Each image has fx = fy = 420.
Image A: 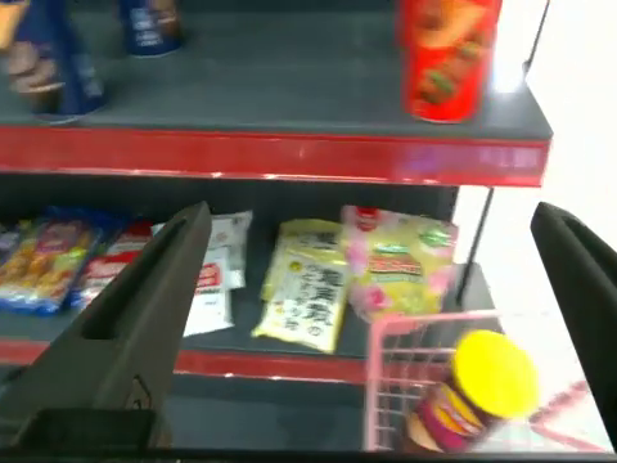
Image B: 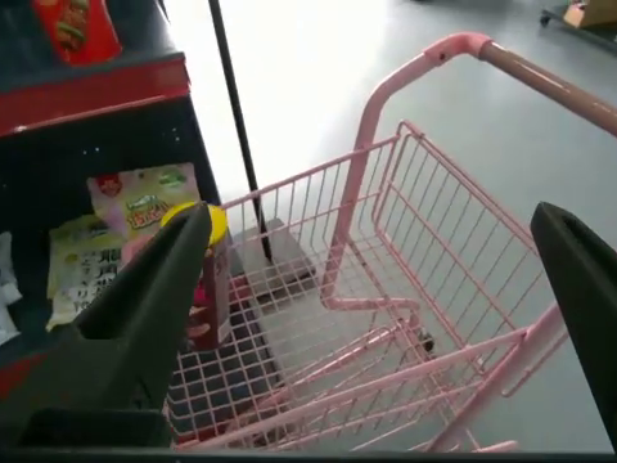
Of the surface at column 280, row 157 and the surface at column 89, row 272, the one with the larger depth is the surface at column 280, row 157.
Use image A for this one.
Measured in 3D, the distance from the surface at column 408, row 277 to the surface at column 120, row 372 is 56.8 centimeters.
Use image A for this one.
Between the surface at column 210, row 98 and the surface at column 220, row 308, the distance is 39.3 centimeters.
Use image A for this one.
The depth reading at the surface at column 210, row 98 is 41.1 centimeters.
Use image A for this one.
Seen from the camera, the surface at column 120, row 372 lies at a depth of 7.5 centimeters.
